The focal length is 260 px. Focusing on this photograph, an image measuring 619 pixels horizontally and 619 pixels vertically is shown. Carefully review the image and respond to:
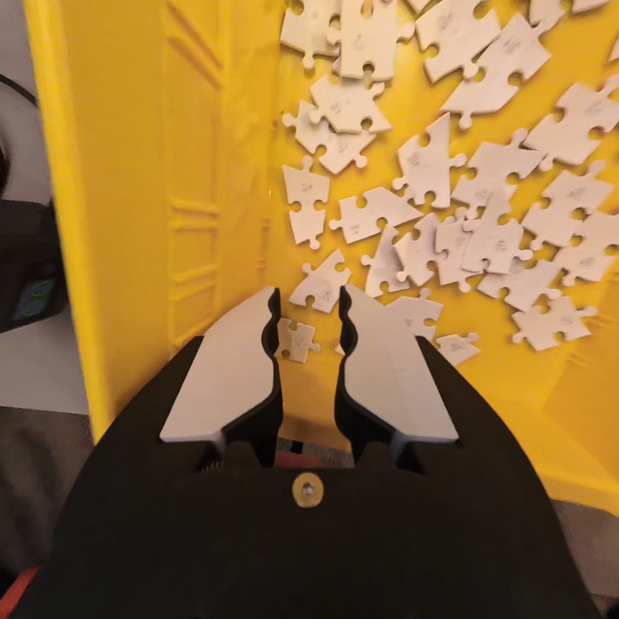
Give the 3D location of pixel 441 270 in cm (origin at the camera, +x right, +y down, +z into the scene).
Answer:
(7.0, -2.1, 13.7)

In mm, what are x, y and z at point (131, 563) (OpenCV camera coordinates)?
(-28, 40, 41)

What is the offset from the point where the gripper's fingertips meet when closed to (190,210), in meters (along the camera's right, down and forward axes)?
(-0.040, -0.023, -0.056)

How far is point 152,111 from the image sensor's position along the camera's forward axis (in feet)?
0.217

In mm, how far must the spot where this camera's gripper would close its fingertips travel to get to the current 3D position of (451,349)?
91

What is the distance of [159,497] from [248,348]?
0.045 metres

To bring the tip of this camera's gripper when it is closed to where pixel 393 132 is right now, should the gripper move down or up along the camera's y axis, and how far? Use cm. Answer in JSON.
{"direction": "up", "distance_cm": 7.5}

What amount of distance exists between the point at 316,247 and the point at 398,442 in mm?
108

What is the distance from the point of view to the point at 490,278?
0.455ft

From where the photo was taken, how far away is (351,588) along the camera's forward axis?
3.8cm

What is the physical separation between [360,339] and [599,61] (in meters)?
0.154

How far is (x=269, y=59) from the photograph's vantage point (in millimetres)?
112

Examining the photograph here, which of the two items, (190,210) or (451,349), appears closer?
(190,210)

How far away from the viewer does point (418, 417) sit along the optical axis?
0.216ft

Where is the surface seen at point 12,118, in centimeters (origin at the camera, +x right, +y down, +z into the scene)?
(-18.1, -11.6, 15.8)

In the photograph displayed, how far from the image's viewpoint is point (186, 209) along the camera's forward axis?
0.085 meters

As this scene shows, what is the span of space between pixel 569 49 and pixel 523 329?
0.125 m

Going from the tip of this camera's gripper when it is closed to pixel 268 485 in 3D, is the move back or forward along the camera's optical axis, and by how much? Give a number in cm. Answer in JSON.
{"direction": "back", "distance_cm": 9.3}

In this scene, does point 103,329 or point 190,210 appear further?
point 190,210

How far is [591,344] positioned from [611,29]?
0.451 ft

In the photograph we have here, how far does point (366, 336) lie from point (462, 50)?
0.427ft

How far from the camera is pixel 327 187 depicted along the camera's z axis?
135 millimetres

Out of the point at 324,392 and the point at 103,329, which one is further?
the point at 324,392

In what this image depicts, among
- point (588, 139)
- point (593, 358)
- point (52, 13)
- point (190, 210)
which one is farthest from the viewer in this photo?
point (593, 358)

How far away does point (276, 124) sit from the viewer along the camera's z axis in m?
0.131

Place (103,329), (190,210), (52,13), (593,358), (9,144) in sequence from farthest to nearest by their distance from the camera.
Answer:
(9,144) > (593,358) > (190,210) > (103,329) > (52,13)

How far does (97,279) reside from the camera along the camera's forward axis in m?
0.062
